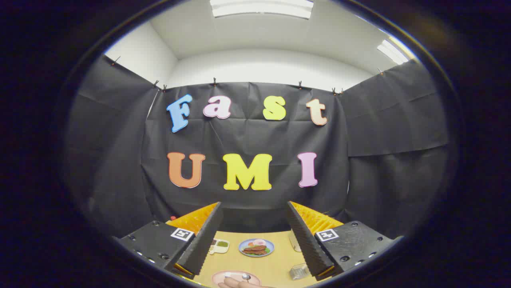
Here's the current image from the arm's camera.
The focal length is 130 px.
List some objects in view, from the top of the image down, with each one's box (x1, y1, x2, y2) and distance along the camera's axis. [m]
blue letter F: [166, 94, 192, 133]; 0.931 m
orange letter U: [167, 152, 205, 188]; 0.833 m
yellow letter M: [223, 154, 272, 190]; 0.903 m

